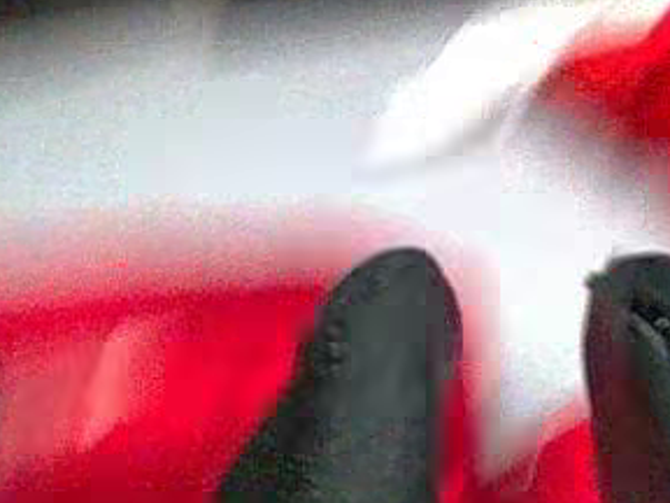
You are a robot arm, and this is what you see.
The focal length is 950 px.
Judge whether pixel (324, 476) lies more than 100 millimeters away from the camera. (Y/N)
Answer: N
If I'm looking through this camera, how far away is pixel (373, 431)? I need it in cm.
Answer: About 6.8 centimeters from the camera.
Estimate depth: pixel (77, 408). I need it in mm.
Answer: That's 237 millimeters.
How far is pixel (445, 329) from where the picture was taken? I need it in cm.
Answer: That's 8.7 centimeters.
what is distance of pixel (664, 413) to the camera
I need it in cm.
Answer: Close to 6.9 centimeters.
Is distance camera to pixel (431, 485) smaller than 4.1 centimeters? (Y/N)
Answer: N
